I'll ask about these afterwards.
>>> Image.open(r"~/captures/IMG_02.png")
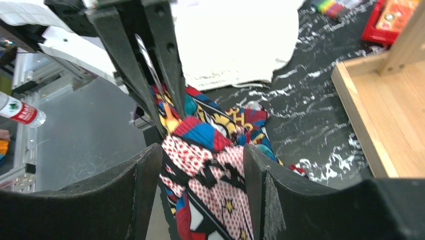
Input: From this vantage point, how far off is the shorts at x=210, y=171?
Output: around 16.0cm
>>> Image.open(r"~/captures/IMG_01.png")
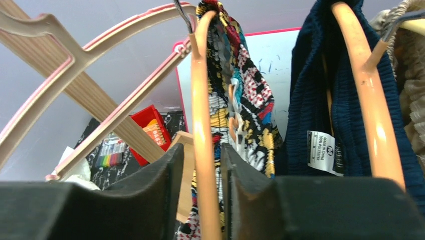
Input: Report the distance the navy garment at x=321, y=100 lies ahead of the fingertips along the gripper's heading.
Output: around 8.2cm
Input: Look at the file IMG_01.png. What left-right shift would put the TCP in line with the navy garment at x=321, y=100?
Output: right by 12.4cm
